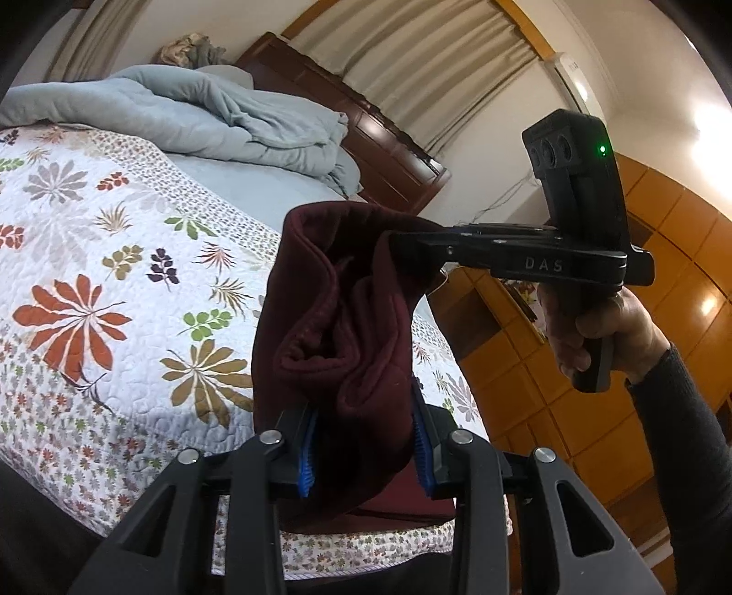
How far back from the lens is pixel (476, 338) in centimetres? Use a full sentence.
Along the camera's viewing axis, pixel (476, 338) is 216.0 cm out.
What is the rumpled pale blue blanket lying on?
The rumpled pale blue blanket is lying on the bed.
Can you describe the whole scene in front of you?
I see a bedroom where a maroon piece of fabric is held up in front of a bed with a floral quilt and rumpled pale blue bedding. On the right, a hand holds a black device with a small green light. Behind them are a dark wooden headboard, closed curtains and orange-brown paneled cabinets.
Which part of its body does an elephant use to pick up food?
An elephant uses its trunk to pick up food.
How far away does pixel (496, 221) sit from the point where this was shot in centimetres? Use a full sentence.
The photo places pixel (496, 221) at a depth of 225.4 cm.
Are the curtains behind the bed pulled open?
No, the curtains are closed.
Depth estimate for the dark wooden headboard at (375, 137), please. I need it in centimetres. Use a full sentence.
The camera is separated from the dark wooden headboard at (375, 137) by 166.3 cm.
